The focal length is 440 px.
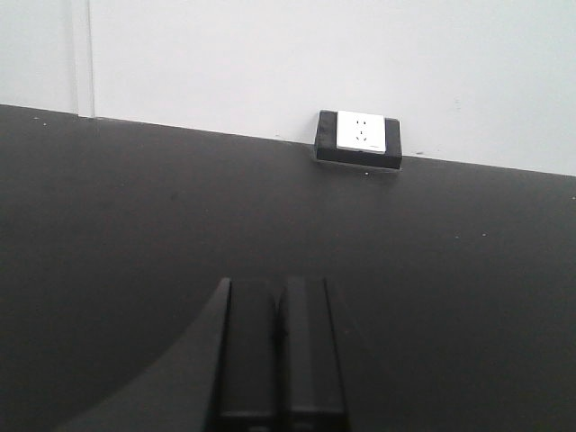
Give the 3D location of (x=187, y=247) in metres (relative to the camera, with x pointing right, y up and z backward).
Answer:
(-0.092, -0.054, -0.470)

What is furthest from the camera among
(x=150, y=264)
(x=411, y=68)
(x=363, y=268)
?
(x=411, y=68)

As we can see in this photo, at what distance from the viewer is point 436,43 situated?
0.768 m

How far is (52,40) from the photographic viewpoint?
800 mm

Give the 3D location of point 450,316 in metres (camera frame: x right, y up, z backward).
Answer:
(0.162, -0.112, -0.415)

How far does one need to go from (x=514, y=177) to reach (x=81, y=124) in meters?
0.781

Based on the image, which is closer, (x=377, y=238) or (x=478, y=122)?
(x=377, y=238)

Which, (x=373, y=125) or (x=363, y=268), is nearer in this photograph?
(x=363, y=268)

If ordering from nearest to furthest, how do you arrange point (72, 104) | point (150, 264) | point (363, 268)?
point (150, 264), point (363, 268), point (72, 104)

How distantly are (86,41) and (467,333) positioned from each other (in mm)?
756

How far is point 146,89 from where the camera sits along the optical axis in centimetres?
82.9

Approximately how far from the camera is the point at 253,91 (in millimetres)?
820

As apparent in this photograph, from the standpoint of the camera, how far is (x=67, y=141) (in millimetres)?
714

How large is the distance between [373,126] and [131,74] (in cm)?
44.9

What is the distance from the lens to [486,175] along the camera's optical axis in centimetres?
80.7

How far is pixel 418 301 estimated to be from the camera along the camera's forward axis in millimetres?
430

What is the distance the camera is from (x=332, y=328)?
0.096 meters

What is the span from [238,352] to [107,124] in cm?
80.2

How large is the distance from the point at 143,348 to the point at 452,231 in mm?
413

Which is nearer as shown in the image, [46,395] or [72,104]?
[46,395]

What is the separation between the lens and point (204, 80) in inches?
32.12

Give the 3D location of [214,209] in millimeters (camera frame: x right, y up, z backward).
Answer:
(-76, -17, -557)

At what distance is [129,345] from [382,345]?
20.1 centimetres
